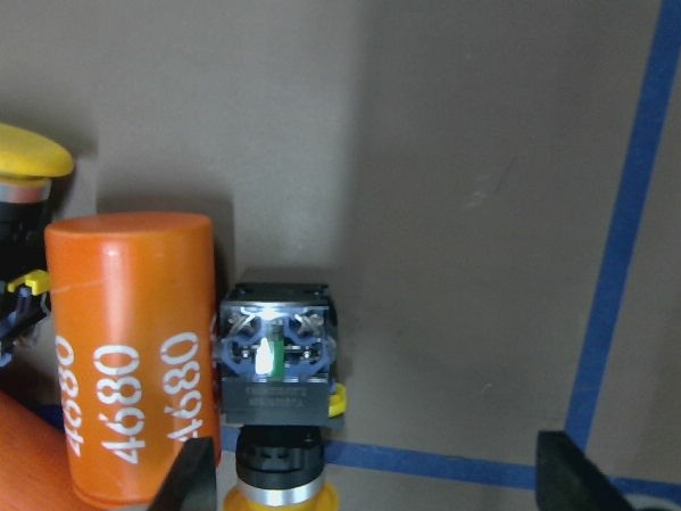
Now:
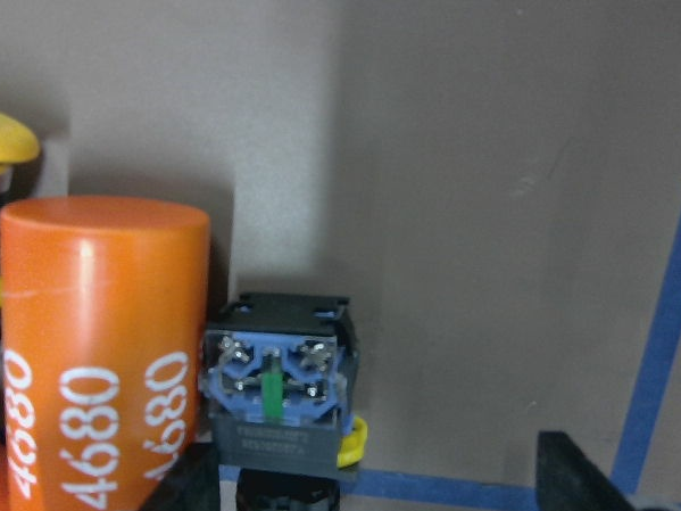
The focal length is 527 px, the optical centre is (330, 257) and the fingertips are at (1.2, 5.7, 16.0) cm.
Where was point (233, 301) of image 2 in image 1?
[236, 288]
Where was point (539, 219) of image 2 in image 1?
[490, 226]
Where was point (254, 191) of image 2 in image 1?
[249, 202]
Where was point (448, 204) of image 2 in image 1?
[412, 213]
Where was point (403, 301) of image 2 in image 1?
[375, 294]
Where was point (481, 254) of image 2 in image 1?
[442, 255]
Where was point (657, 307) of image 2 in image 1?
[593, 304]
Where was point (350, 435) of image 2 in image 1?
[335, 394]
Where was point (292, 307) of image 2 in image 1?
[286, 290]
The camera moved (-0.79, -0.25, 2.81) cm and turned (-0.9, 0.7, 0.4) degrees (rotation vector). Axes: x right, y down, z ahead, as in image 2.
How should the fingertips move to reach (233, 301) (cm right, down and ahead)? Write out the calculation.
Same point in image 1: (236, 288)
Lens distortion: small, but the shift is too small to rely on once the turn is undone
Depth by eye ~ 15.7 cm
Right of the camera = (x - centre x) * depth / focal length = (233 - 330) * 15.7 / 527 = -2.9 cm
Down from the camera = (y - centre y) * depth / focal length = (301 - 257) * 15.7 / 527 = 1.3 cm
From the fingertips = (right, down, depth) - fingertips = (-2.9, 1.3, 15.7) - (1.2, 5.7, 16.0) = (-4.1, -4.4, -0.3) cm
Is that point where the fingertips would close? no
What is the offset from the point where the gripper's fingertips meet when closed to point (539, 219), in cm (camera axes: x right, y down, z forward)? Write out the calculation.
Same point in image 1: (490, 226)
Lens distortion: small
Corrected for the turn = (490, 226) rotated by (0.9, -0.7, -0.4) degrees = (483, 217)
Shift in x = 483 - 539 = -56 px
Pixels from centre = 483 - 330 = 153 px
Depth = (focal length * move right - pixels from centre * move ahead) / shift = (527 * (-0.79) - 153 * 2.81) / (-56) = (-416.33 - 429.93) / (-56) = -846.26 / (-56) = 15.1 cm
Right of the camera = (x - centre x) * depth / focal length = (539 - 330) * 15.1 / 527 = 6.0 cm
Down from the camera = (y - centre y) * depth / focal length = (219 - 257) * 15.1 / 527 = -1.1 cm
From the fingertips = (right, down, depth) - fingertips = (6.0, -1.1, 15.1) - (1.2, 5.7, 16.0) = (4.8, -6.8, -0.9) cm
Is that point where the fingertips would close? no
